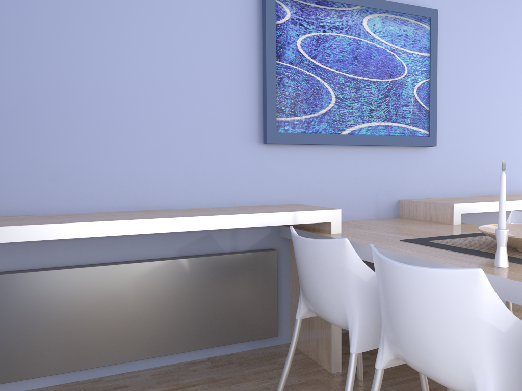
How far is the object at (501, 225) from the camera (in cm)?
146.3
